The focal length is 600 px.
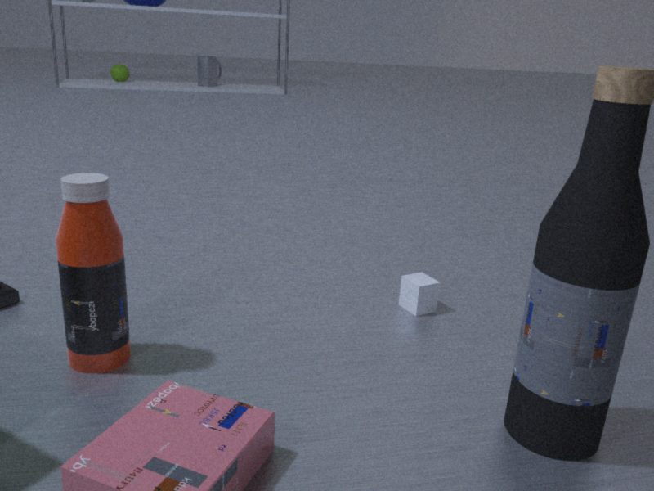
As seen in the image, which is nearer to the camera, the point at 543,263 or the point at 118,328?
the point at 543,263

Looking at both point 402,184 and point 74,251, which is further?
point 402,184

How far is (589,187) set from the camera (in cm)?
32.7

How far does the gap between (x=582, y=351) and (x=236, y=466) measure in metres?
0.204

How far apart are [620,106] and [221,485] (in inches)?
11.18

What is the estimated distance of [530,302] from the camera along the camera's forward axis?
36.2 cm

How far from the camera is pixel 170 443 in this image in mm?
322

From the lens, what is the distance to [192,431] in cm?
33.2

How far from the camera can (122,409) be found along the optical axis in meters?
0.393

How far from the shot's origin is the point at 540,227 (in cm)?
35.4

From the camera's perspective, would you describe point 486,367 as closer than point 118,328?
No

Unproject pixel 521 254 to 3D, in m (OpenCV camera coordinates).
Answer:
(0.234, 0.010, 0.721)

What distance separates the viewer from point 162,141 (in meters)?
1.261

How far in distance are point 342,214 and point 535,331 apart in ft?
1.627

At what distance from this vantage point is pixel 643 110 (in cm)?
31.3

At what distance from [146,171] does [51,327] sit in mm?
560

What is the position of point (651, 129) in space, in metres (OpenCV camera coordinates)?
(1.027, -0.366, 1.890)
